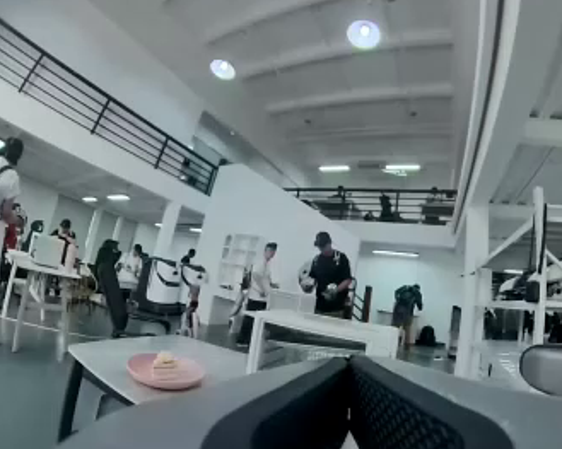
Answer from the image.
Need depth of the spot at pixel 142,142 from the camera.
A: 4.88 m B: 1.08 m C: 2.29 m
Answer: A
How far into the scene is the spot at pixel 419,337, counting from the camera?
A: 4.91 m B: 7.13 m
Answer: A
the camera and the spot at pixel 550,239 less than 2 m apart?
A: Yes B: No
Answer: A
